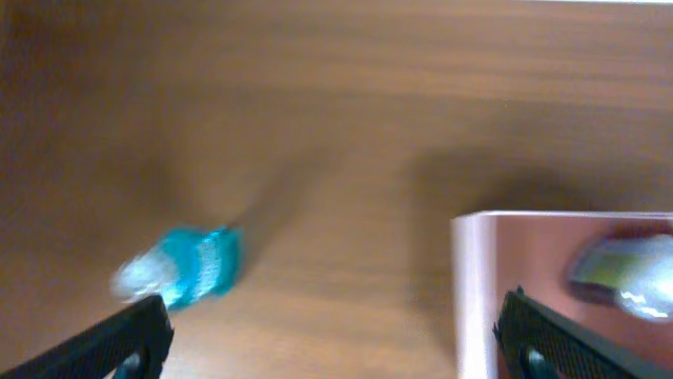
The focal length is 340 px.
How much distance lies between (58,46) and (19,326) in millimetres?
404

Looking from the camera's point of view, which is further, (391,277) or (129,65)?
(129,65)

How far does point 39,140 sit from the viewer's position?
491mm

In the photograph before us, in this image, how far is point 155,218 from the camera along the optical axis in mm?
458

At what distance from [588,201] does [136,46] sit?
2.147 ft

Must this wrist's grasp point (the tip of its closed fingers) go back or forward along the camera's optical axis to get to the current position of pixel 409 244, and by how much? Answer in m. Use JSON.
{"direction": "forward", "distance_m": 0.331}

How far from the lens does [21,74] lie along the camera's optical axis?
1.672ft

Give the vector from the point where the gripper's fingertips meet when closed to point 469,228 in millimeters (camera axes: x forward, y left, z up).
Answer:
(267, -141, -7)

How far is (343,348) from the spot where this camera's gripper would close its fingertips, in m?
0.36

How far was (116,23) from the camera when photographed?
51.0 cm

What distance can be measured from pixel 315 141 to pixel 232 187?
12.7 cm

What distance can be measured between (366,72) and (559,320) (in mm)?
436

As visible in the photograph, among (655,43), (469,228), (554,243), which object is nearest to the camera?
(469,228)

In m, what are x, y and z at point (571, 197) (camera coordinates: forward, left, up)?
(0.420, -0.291, -0.008)

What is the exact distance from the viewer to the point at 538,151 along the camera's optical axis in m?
0.43

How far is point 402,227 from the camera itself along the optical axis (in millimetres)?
430

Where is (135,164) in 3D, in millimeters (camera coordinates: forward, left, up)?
(473, 282, 36)

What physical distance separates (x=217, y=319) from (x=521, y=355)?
0.42 metres

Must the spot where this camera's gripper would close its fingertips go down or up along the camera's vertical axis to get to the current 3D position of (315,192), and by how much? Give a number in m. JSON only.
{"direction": "up", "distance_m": 0.032}

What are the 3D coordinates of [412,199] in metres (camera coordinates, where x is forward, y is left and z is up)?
(0.435, -0.096, -0.011)

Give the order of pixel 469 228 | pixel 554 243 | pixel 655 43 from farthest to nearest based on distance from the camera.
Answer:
pixel 655 43, pixel 554 243, pixel 469 228

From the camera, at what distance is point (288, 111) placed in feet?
1.53

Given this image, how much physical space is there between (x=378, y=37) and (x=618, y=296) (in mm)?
405

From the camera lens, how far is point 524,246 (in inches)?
16.31

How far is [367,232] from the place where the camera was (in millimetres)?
433
